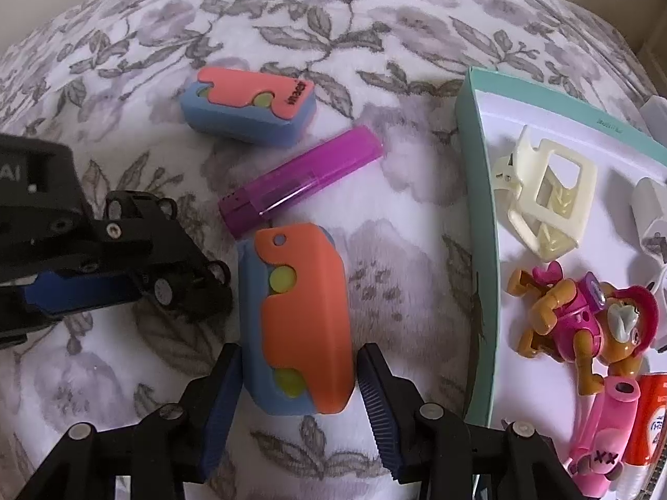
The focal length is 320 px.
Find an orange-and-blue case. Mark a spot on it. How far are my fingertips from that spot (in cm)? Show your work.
Where the fingertips would meet: pixel (300, 355), depth ≈ 12.9 cm
Orange-and-blue case: pixel (297, 317), depth ≈ 10.9 cm
Ahead = object depth − fingertip depth = 10.9 − 12.9 = -2.0 cm
Right of the fingertips ≈ -0.1 cm
Down from the fingertips ≈ -1.9 cm
Total distance = √(ahead² + right² + down²) = √((-2.0)² + (-0.1)² + (-1.9)²) = 2.8 cm
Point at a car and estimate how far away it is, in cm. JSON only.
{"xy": [182, 291], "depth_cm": 11.3}
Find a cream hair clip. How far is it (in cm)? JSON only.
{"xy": [546, 196], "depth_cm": 12.7}
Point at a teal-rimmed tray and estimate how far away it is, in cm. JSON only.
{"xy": [473, 214], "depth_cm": 12.6}
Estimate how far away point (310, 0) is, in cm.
19.0
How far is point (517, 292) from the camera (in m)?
0.11
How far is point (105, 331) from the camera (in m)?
0.14
